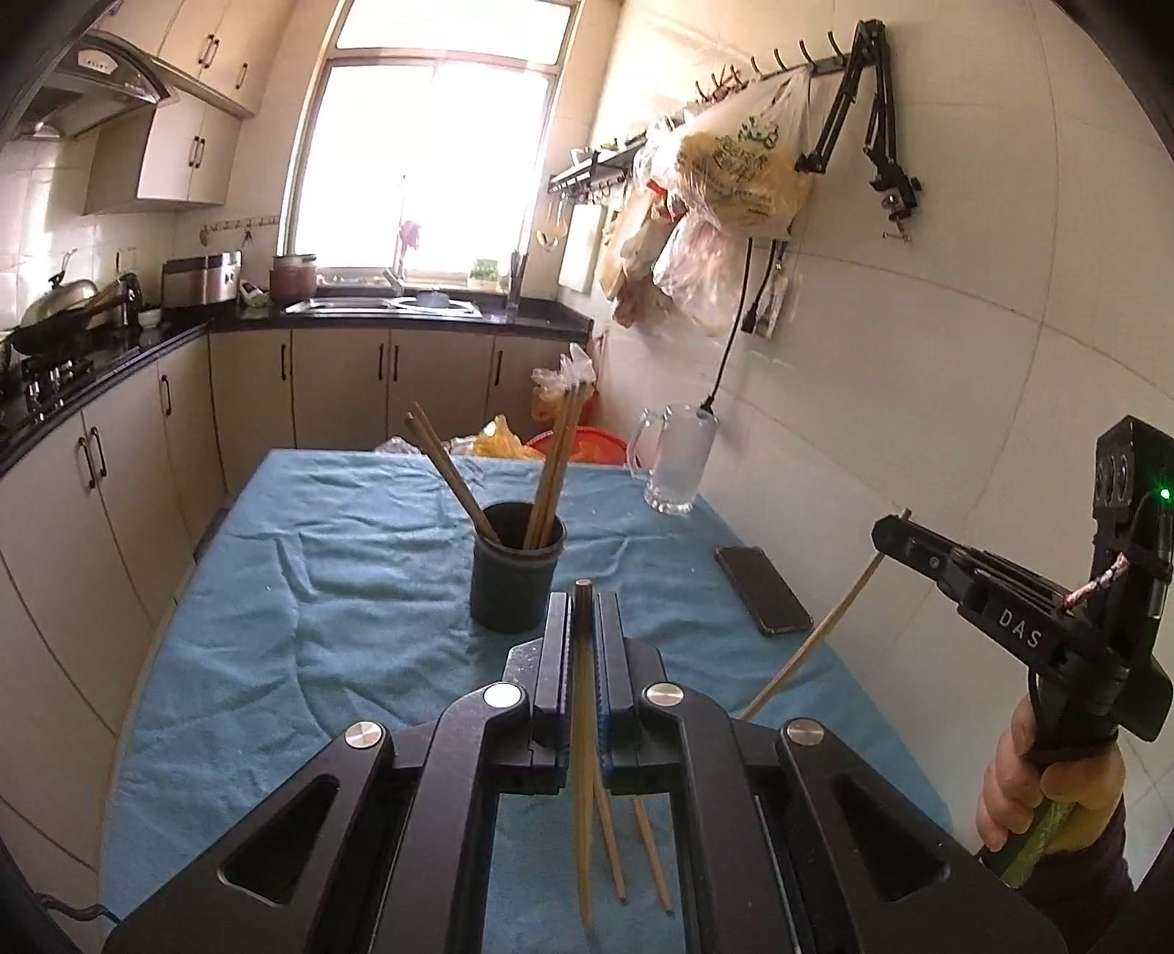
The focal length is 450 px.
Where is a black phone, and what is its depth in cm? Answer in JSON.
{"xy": [764, 591], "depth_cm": 52.9}
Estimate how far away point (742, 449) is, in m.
0.814
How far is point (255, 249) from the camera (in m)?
1.414
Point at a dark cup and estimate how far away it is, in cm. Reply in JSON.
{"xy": [511, 577], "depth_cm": 37.2}
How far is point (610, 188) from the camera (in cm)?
137.8
